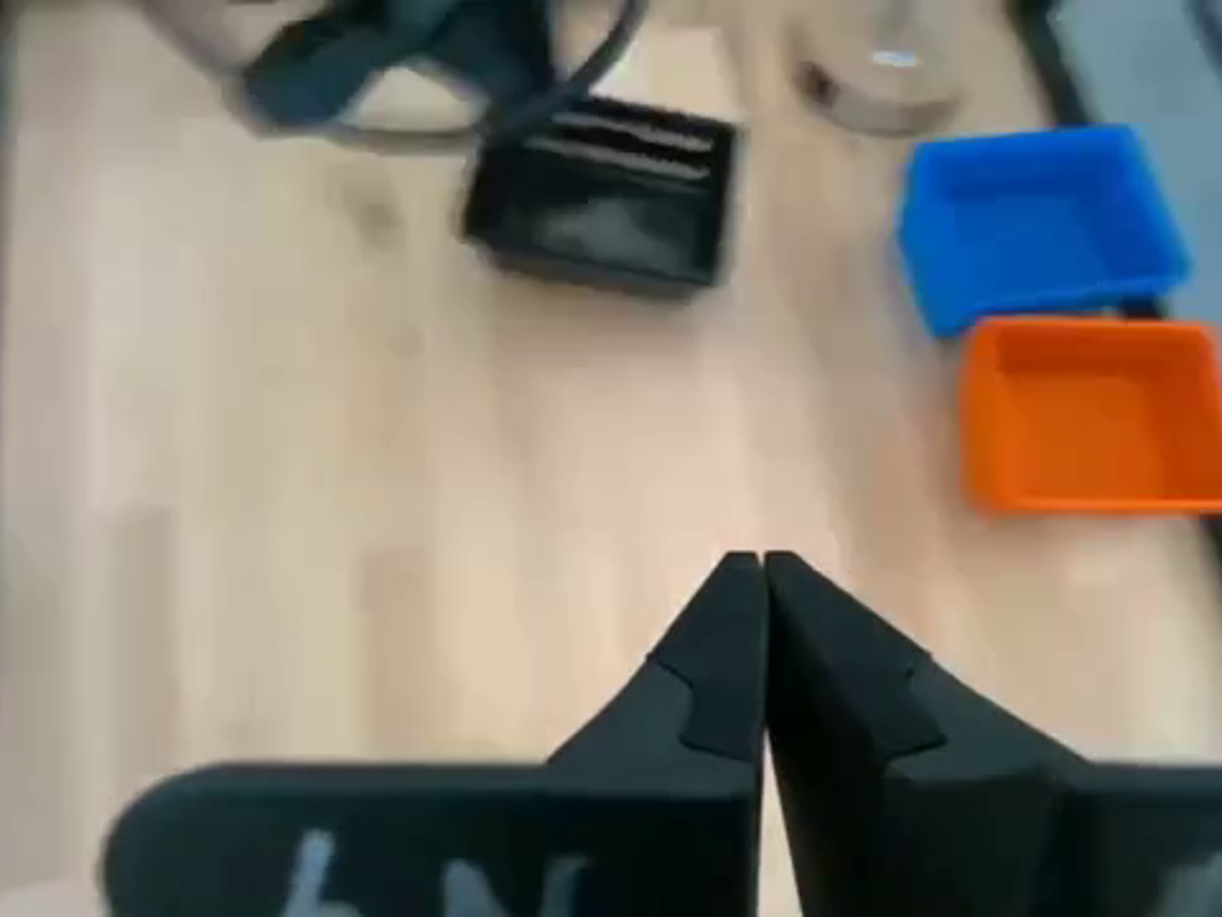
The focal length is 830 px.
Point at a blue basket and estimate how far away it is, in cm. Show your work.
Position in the image: (1039, 233)
Edge pixels: (900, 246), (1163, 198)
Span in pixels = √((1163 − 900)² + (246 − 198)²) = 267 px
True span ≈ 16.7 cm
Distance = focal length × true span / span in pixels = 830 × 16.7 / 267 = 51.9 cm
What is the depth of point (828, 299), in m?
0.552
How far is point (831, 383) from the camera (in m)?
0.534
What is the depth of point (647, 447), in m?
0.506
